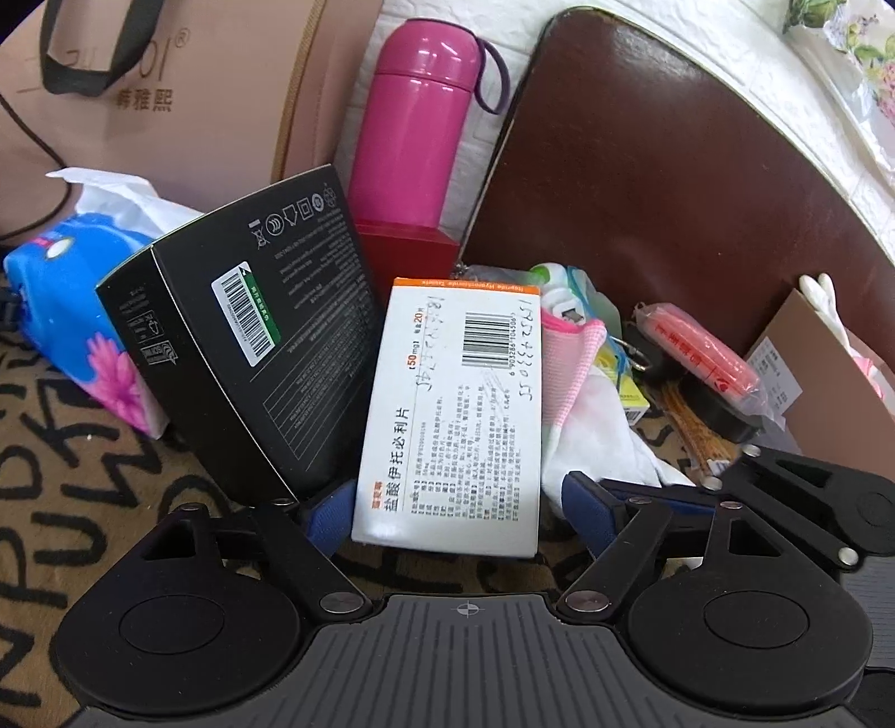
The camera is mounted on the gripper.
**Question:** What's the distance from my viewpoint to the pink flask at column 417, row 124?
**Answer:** Around 20.7cm.

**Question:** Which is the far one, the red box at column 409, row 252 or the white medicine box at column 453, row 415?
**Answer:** The red box, I'd say.

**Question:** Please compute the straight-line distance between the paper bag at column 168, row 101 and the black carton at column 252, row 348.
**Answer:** 17.1cm or so.

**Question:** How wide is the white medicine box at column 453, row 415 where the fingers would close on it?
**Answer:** 6.6cm wide.

